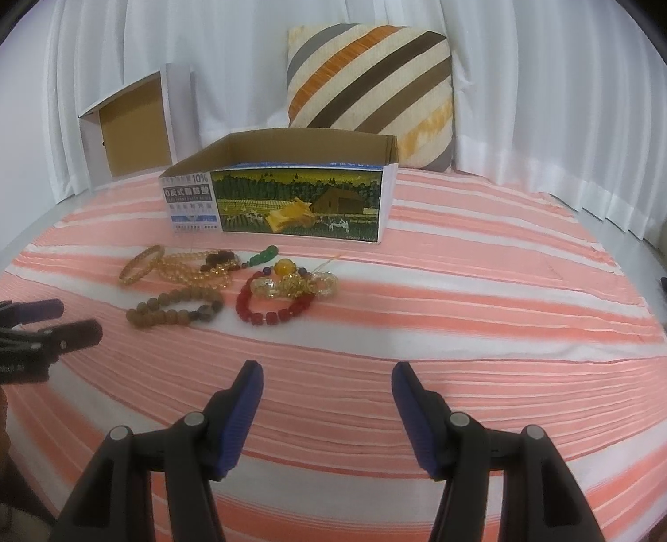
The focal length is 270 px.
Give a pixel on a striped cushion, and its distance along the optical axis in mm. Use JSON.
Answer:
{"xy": [371, 89], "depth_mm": 483}

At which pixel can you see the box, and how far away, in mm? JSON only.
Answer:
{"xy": [287, 199], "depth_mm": 271}

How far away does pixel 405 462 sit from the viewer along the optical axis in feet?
0.365

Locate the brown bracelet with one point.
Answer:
(176,310)

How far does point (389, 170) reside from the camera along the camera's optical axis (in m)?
0.247

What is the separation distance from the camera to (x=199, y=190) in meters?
0.278

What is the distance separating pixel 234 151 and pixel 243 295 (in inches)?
13.32

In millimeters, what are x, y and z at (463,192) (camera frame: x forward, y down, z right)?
(460, -152, 247)

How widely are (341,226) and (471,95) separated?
51.6cm

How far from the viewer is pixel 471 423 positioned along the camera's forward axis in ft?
0.219

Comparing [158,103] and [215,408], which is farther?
[158,103]

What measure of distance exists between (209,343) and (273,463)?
3.87 inches

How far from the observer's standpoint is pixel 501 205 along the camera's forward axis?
0.425 metres

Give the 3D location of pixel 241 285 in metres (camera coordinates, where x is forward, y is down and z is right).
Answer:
(0.229, 0.012, -0.081)

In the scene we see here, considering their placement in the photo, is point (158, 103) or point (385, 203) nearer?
point (385, 203)

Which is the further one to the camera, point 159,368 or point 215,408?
point 159,368

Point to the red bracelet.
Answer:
(278, 303)

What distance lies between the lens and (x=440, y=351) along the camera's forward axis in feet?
0.567

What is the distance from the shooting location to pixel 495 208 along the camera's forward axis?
410mm

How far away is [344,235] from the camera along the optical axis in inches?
11.27

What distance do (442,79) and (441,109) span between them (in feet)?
0.270
